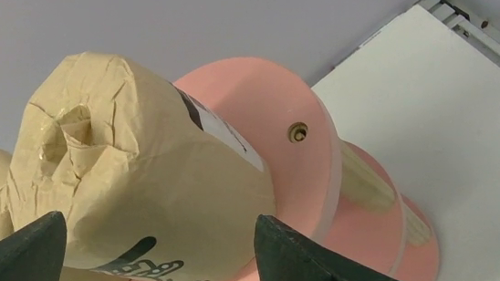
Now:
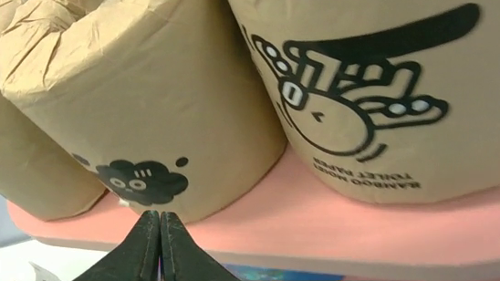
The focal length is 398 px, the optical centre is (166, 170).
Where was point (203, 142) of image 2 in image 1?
[77, 279]
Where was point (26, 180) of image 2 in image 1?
out of view
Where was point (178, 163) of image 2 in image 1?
out of view
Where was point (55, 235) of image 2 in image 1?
out of view
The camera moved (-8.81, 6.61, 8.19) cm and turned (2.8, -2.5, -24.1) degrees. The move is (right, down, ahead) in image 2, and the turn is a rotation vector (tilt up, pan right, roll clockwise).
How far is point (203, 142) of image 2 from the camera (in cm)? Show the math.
Match in image 1: (77, 279)
Lens distortion: small
With the camera's turn undone = (77, 279) rotated by (-2.8, 2.5, 24.1) degrees = (53, 256)
Disparity in x = 53 - 203 = -150 px
Pixels from centre = 53 - 166 = -113 px
Depth = (focal length · move right - pixels from centre · move ahead) / disparity = (398 · (-8.81) - (-113) · 8.19) / (-150) = (-3506.38 - (-925.47)) / (-150) = -2580.91 / (-150) = 17.2 cm
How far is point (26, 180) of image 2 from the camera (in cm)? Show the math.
Match in image 1: out of view, so can't triangulate
Depth ≈ 23.6 cm
